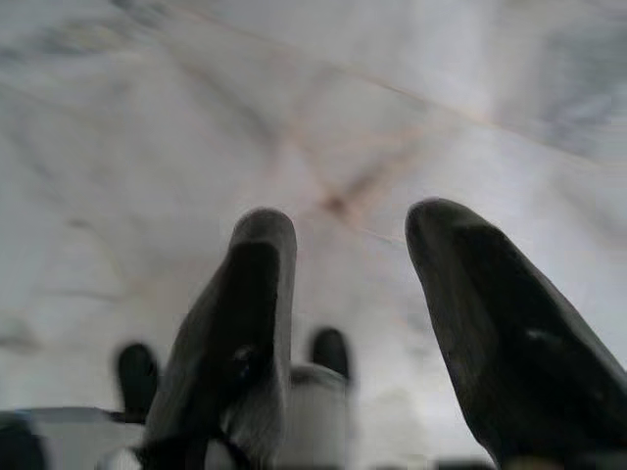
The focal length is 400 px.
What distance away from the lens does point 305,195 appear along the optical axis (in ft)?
2.181

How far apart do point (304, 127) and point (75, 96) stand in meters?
0.482

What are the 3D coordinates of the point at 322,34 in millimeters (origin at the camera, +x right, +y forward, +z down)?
(19, 742, -367)

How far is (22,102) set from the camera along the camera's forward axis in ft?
2.632

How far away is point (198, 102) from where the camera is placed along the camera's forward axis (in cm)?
76.1

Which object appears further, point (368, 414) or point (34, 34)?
point (34, 34)

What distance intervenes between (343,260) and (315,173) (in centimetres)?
15.4

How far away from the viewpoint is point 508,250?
0.068 meters

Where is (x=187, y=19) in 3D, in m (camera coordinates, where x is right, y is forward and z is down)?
(-0.249, 0.783, -0.419)

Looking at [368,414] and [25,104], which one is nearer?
[368,414]

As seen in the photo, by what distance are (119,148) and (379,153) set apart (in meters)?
0.507

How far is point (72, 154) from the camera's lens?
0.783 meters

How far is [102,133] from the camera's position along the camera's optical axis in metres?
0.781

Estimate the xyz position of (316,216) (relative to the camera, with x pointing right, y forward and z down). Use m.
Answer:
(0.007, 0.657, -0.021)

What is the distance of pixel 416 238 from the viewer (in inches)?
3.79

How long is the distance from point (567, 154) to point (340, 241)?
0.395 meters

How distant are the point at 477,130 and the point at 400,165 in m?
0.144

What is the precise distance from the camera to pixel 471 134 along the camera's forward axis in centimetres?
65.5

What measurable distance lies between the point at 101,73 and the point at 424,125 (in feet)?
2.107

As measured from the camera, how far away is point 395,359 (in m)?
0.603
